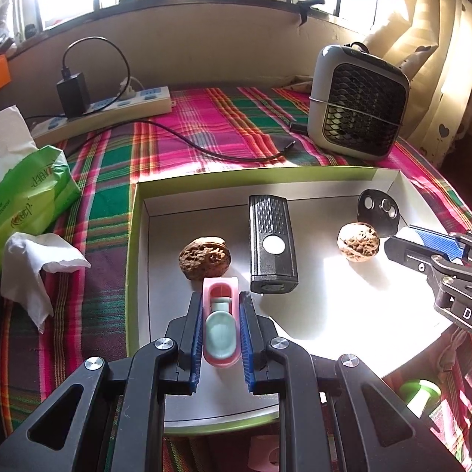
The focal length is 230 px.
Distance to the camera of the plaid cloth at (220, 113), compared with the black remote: farther.
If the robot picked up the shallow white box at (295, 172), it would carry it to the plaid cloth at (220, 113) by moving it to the left in the frame.
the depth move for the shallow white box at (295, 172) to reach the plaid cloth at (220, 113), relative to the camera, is farther
